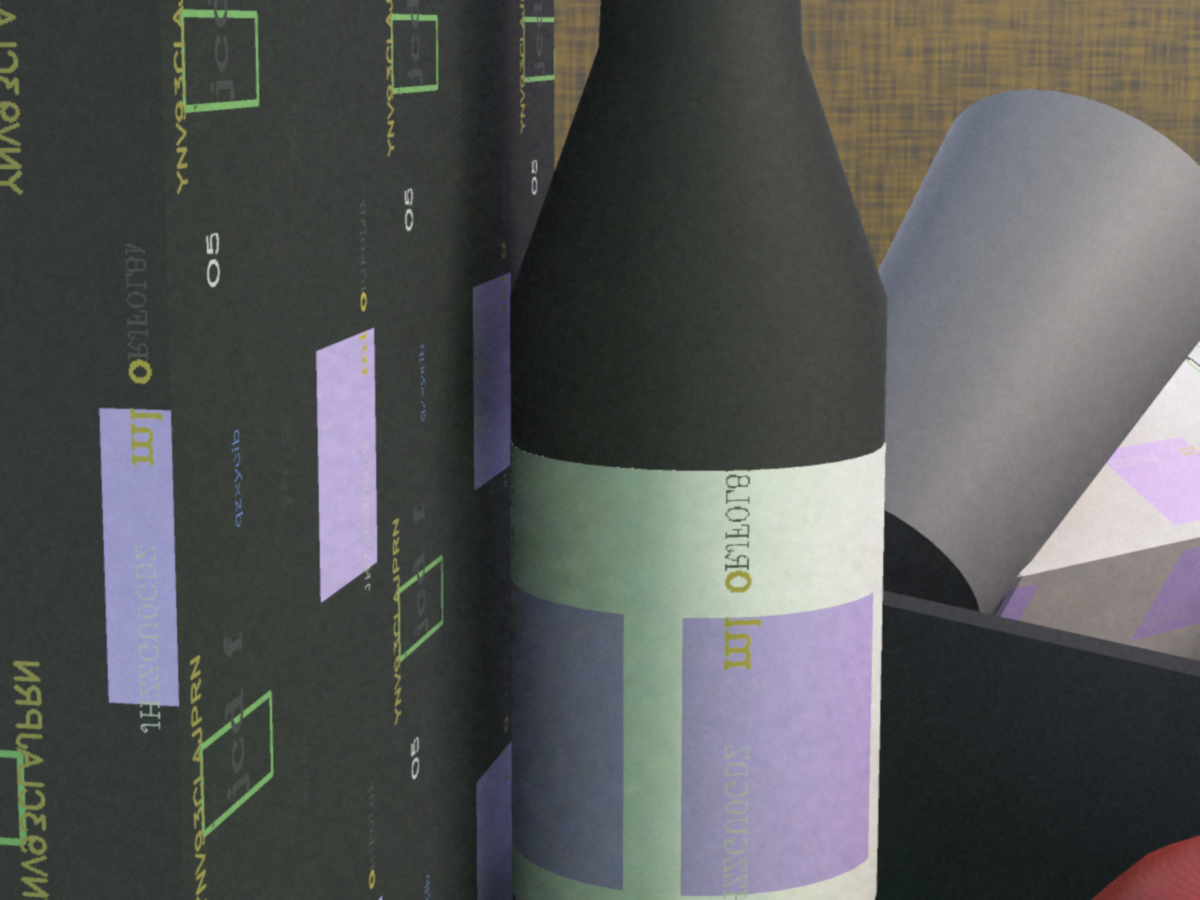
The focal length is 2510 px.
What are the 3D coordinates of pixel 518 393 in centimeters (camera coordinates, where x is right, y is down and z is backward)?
(-1.3, -0.9, -39.3)

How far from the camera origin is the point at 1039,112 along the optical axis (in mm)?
564

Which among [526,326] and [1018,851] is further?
[1018,851]

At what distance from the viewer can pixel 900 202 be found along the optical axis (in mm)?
954

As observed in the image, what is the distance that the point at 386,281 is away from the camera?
35.1 cm

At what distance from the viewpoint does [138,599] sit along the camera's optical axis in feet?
0.903

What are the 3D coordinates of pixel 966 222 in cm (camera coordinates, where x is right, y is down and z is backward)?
(8.1, -5.0, -55.4)

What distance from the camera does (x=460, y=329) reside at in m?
0.393

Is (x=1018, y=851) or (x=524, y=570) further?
(x=1018, y=851)

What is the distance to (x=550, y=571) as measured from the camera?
38.8 cm

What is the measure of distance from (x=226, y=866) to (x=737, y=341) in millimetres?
120

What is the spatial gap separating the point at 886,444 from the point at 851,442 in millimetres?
144

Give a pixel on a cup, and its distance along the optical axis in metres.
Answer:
[1026,330], 0.537 metres

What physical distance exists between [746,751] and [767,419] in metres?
0.051

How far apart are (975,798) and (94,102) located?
244 mm

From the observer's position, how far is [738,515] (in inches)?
14.79

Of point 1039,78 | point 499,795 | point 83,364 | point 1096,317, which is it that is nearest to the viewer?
point 83,364

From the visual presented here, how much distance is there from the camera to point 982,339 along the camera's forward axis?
21.10 inches
